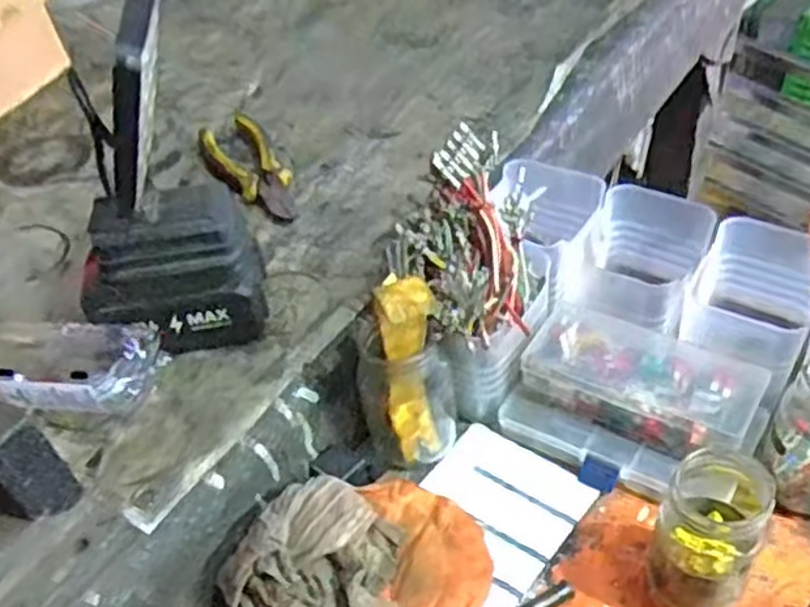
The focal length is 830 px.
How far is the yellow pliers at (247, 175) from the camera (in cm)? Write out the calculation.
Edge pixels: (230, 124), (294, 220)
Physical size parallel to the image plane ≈ 9.8 cm
Size in pixels = sqrt((294 - 230)^2 + (220 - 124)^2) = 115 px
Depth = focal length * physical size / size in pixels = 830 * 9.8 / 115 = 70.7 cm
